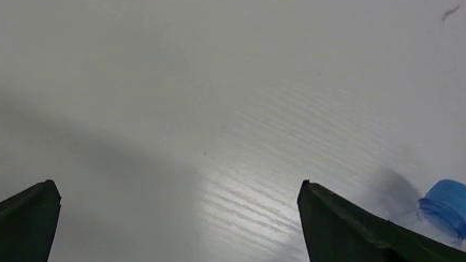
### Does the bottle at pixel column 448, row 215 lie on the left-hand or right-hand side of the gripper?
right

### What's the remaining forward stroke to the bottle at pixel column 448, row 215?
approx. 0.036 meters

